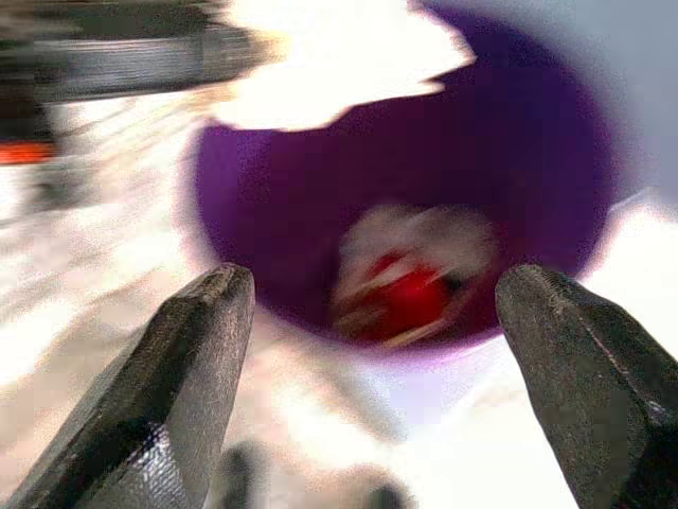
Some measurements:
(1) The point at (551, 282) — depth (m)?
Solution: 0.086 m.
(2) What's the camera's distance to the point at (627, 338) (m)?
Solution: 0.067 m.
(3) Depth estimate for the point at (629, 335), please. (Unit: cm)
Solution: 6.8 cm.
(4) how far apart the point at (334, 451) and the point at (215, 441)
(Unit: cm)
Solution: 74.7 cm.
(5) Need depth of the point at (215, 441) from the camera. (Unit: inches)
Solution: 3.1 in.
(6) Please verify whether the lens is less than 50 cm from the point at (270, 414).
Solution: No.
